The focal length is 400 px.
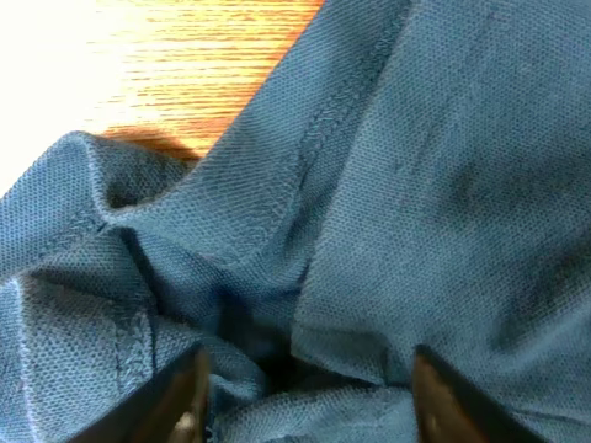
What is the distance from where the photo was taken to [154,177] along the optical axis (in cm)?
9.7

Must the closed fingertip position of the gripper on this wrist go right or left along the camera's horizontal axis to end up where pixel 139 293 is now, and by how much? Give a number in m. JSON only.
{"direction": "left", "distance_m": 0.043}

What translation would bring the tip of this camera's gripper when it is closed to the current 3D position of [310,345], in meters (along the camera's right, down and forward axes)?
(0.001, -0.001, 0.010)

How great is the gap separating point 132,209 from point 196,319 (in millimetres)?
37

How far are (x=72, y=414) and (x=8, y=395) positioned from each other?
0.02 meters

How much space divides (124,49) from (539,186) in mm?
114

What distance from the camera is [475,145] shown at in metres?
0.10

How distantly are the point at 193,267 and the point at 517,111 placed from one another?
0.09m

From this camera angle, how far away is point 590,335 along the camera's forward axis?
0.11m

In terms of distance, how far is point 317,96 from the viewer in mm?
99

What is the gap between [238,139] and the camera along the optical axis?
0.09 m

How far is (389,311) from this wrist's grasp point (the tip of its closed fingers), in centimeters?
2.5

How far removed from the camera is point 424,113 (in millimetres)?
96

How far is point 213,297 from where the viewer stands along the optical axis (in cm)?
10.7

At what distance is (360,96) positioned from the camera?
0.322ft

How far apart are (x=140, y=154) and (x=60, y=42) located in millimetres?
38

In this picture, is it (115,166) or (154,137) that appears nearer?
(115,166)

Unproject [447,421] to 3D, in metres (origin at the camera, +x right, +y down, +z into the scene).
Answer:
(0.027, 0.035, 0.069)

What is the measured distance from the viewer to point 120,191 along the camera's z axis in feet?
0.30

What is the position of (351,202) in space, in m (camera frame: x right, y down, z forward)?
(0.014, -0.005, 0.098)

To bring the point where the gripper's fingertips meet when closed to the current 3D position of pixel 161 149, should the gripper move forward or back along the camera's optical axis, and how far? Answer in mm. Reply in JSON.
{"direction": "forward", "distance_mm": 18}

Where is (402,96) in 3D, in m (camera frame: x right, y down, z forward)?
(0.026, -0.030, 0.095)
